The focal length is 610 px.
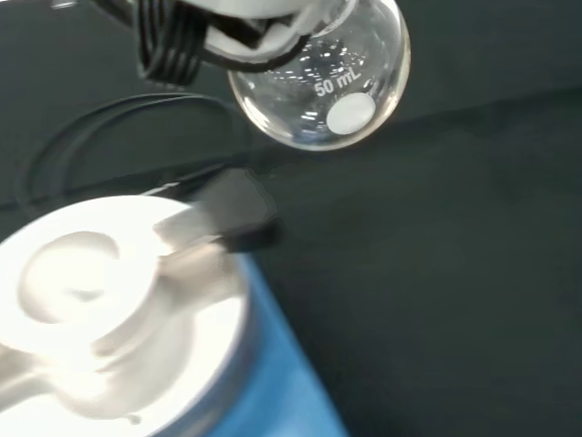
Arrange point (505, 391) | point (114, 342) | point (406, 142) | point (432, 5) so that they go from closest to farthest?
point (114, 342) < point (505, 391) < point (406, 142) < point (432, 5)

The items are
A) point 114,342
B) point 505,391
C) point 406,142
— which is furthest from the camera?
point 406,142

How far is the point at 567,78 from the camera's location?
1.642ft

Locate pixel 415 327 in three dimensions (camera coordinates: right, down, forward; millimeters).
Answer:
(74, 65, 365)

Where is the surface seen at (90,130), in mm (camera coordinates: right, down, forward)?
(-166, -73, 513)

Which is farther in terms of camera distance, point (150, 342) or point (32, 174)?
point (32, 174)

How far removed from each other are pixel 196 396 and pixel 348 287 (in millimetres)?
146

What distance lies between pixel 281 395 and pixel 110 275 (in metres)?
0.098

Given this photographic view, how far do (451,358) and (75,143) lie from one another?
1.109 feet

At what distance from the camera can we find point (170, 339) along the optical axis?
11.21 inches

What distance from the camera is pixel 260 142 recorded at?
0.484 meters

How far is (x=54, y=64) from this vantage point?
58.1 cm

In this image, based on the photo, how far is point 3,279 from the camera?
0.285 metres

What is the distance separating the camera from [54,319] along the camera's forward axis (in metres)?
0.276

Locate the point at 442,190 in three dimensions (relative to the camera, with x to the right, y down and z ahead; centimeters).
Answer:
(10.7, -2.0, 43.3)

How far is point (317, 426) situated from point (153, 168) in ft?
0.869

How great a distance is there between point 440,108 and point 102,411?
34.5 cm

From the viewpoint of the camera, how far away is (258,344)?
30.9 centimetres

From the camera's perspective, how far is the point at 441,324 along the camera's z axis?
365 mm

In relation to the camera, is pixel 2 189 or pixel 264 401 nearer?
pixel 264 401

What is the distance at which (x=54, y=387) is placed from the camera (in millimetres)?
279

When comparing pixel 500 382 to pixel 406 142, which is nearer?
pixel 500 382

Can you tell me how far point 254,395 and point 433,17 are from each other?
42.1cm
